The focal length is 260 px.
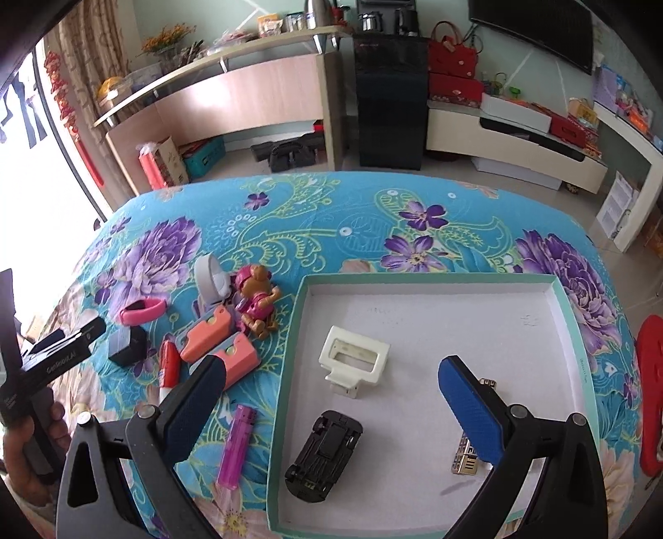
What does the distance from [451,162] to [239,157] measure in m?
1.345

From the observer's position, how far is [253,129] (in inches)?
56.69

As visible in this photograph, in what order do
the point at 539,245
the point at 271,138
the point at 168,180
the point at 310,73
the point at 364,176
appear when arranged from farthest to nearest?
the point at 271,138, the point at 168,180, the point at 310,73, the point at 364,176, the point at 539,245

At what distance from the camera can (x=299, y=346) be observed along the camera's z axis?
229 mm

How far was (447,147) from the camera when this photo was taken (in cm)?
105.6

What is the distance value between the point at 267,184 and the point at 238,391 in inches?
12.89

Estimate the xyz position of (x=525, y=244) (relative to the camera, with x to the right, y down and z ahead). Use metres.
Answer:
(0.267, -0.056, 0.270)

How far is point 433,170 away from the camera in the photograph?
117.9 centimetres

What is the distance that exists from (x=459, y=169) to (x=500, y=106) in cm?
46.1

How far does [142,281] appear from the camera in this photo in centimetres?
31.1

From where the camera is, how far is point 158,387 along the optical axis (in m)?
0.216

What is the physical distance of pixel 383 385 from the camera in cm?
20.2

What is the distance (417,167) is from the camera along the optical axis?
3.824 ft

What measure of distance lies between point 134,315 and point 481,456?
322mm

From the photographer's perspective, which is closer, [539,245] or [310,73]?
[539,245]

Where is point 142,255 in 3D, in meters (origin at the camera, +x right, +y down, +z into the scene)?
(-0.322, -0.052, 0.346)

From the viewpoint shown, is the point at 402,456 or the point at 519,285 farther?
the point at 519,285
